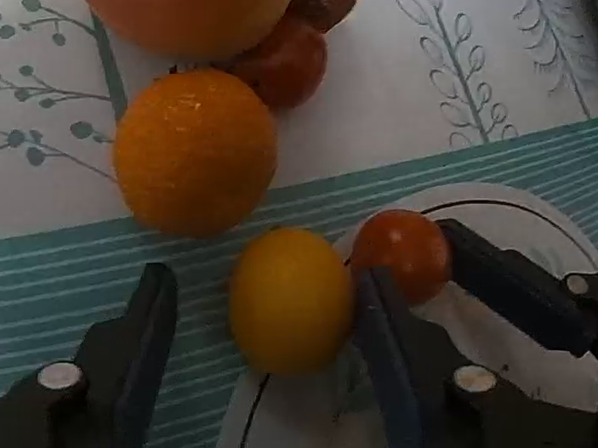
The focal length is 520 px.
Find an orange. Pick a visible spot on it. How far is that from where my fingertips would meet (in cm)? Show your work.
Where the fingertips would meet: pixel (257, 283), depth: about 13.1 cm
Orange: pixel (193, 151), depth: about 10.9 cm
Forward = object depth - fingertip depth = 10.9 - 13.1 = -2.2 cm
Right of the fingertips: about -1.3 cm
Down from the fingertips: about -3.4 cm
Distance = sqrt(forward^2 + right^2 + down^2) = sqrt((-2.2)^2 + (-1.3)^2 + (-3.4)^2) = 4.3 cm
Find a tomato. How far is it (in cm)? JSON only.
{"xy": [401, 240], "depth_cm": 13.3}
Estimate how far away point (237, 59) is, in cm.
13.8
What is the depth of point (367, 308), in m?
0.11
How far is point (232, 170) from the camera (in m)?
0.11
